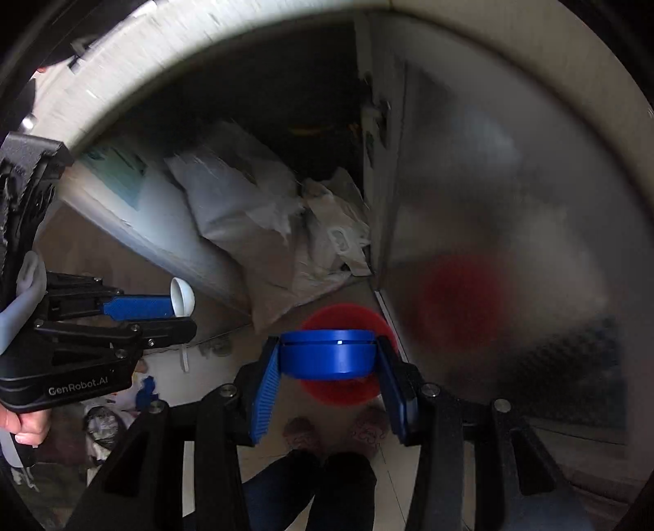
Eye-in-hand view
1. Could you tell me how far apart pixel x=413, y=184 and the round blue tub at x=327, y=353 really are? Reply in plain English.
roughly 0.179 m
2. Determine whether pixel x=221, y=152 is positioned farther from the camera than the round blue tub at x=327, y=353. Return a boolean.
true
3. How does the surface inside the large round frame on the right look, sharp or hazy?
Hazy, with blurry reflections
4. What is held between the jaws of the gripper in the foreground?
A round blue plastic container
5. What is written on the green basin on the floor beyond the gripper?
The basin on the floor is red, not green, and no writing can be seen on it.
